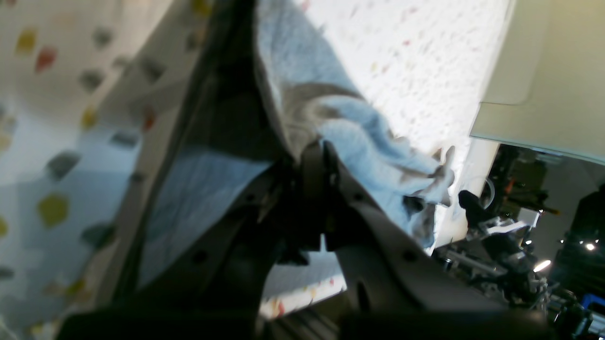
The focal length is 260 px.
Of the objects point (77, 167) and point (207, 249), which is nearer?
point (207, 249)

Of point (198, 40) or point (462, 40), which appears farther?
point (462, 40)

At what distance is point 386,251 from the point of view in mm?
65

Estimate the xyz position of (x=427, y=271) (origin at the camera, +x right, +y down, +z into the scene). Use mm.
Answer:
(28, 23, 60)

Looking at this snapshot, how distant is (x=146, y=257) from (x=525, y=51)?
101.6cm

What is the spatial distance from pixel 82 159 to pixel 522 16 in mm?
1074

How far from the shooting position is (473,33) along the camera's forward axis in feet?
1.707

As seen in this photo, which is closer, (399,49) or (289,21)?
(289,21)

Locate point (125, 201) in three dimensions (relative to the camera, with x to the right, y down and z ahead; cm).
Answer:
(-9.2, 1.5, 13.0)

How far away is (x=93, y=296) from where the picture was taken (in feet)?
0.421

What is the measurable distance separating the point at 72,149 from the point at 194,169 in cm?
5.5

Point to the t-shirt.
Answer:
[359,137]

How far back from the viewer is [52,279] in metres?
0.115

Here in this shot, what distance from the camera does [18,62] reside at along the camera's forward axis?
91 millimetres

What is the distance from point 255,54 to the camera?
0.154 metres

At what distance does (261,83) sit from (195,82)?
3.6 centimetres

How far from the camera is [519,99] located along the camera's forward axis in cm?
72.7

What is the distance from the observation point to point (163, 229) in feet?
0.483
